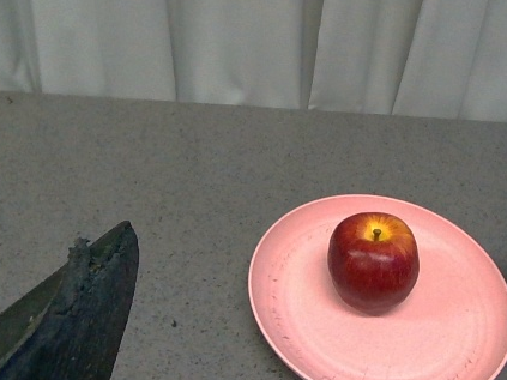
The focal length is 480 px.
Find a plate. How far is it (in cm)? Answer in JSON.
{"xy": [423, 357], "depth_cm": 38.3}
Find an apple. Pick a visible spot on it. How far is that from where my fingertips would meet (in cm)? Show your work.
Where the fingertips would meet: pixel (336, 237), depth ≈ 10.2 cm
Apple: pixel (373, 259), depth ≈ 37.8 cm
Forward = object depth - fingertip depth = 37.8 - 10.2 = 27.6 cm
Right of the fingertips ≈ 5.7 cm
Down from the fingertips ≈ 6.8 cm
Straight-line distance = √(forward² + right² + down²) = √(27.6² + 5.7² + 6.8²) = 29.0 cm
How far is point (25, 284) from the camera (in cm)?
42.9
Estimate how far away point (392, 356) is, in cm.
38.2
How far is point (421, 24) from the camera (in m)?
0.631
